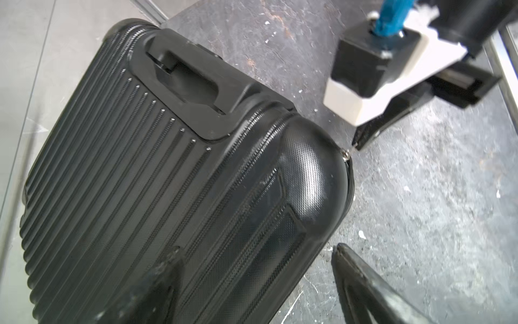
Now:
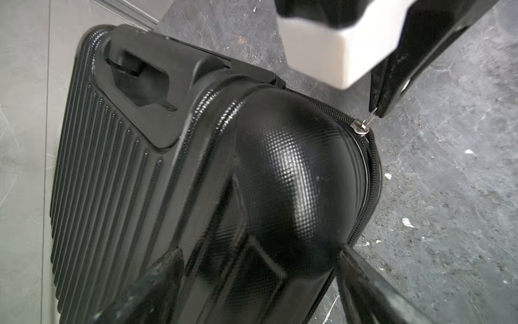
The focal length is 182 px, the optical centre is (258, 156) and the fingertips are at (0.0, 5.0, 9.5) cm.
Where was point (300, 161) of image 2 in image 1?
[321, 165]
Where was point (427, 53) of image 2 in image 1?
[393, 118]
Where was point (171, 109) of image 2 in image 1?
[221, 112]
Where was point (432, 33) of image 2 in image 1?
[394, 110]
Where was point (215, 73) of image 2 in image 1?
[260, 96]
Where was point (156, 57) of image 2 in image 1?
[208, 70]
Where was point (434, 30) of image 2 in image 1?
[396, 109]
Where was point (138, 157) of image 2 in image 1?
[181, 142]
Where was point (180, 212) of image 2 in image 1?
[227, 188]
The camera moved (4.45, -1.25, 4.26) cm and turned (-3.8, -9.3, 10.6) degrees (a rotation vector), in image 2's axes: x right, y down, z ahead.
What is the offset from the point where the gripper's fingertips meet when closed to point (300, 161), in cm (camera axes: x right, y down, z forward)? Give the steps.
In image 1: (321, 165)
Lens distortion: small
Corrected for the turn = (321, 165) rotated by (3.8, 9.3, -10.6) degrees = (356, 138)
Shift in x = 356 - 300 = 56 px
Pixels from centre = 356 - 258 = 98 px
Depth = (focal length * move right - pixels from centre * move ahead) / shift = (182 * 4.45 - 98 * 4.26) / 56 = (809.9 - 417.48) / 56 = 392.42 / 56 = 7.0 cm
Right of the camera = (x - centre x) * depth / focal length = (300 - 258) * 7.0 / 182 = 1.6 cm
Down from the camera = (y - centre y) * depth / focal length = (161 - 156) * 7.0 / 182 = 0.2 cm
From the fingertips = (right, down, depth) - fingertips = (1.6, 0.2, 7.0) - (0.0, 5.0, 9.5) = (1.6, -4.8, -2.5) cm
If I closed now, would that point be between the fingertips? no
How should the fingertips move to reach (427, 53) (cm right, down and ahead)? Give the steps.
In image 1: (393, 118)
Lens distortion: small, but non-square pixels can throw off triangulation
Estimated depth: about 9.7 cm
Right of the camera: about 9.1 cm
Down from the camera: about -5.2 cm
From the fingertips = (right, down, depth) - fingertips = (9.1, -5.2, 9.7) - (0.0, 5.0, 9.5) = (9.1, -10.2, 0.2) cm
If I closed now, would that point be between the fingertips? no
